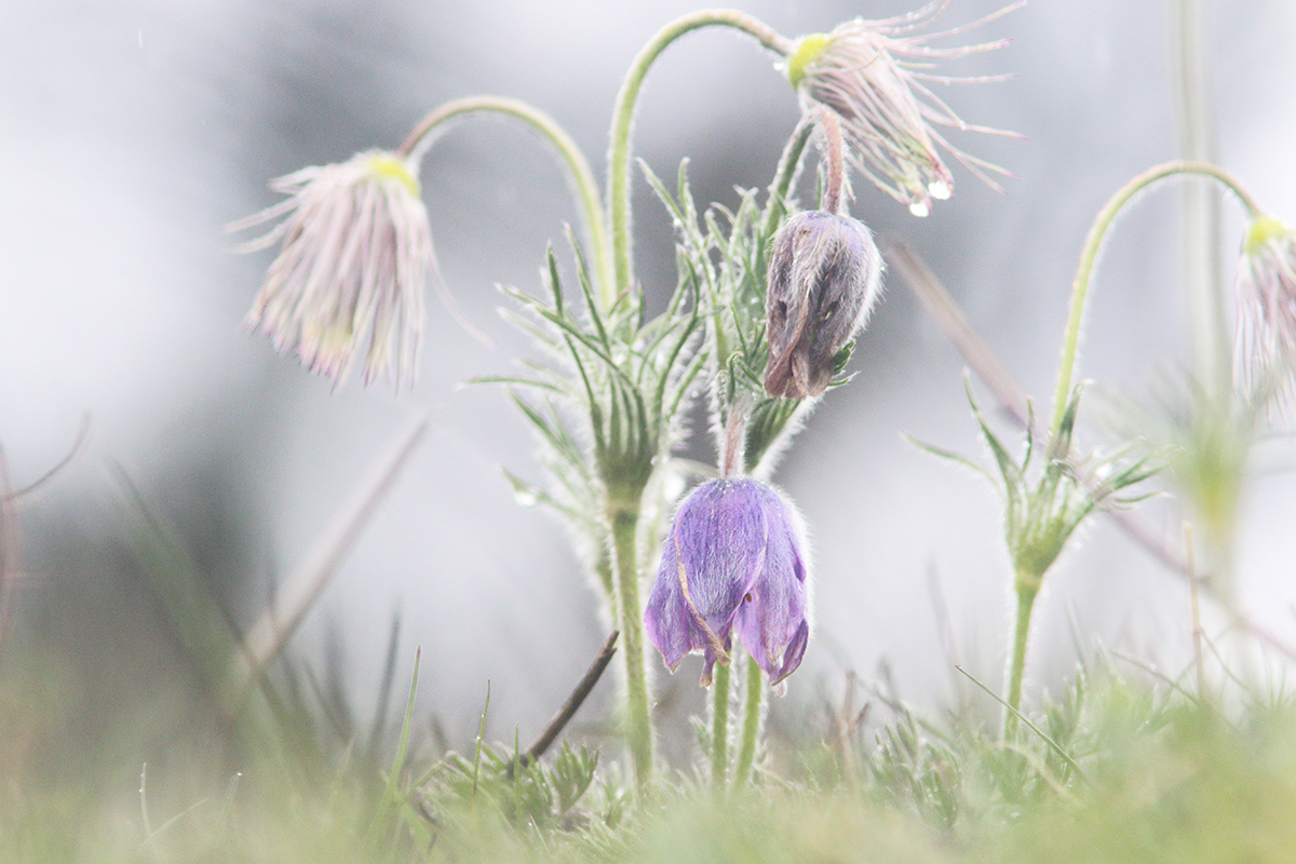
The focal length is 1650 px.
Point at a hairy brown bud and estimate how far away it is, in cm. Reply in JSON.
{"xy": [817, 298], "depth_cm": 28.3}
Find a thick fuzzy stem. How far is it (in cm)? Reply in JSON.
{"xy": [633, 645], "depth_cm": 31.1}
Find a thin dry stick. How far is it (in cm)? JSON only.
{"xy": [320, 564], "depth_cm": 37.2}
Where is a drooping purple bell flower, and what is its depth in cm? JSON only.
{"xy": [732, 579], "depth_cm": 28.1}
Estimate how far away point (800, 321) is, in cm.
28.1
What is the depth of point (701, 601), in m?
0.28
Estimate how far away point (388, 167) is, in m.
0.33
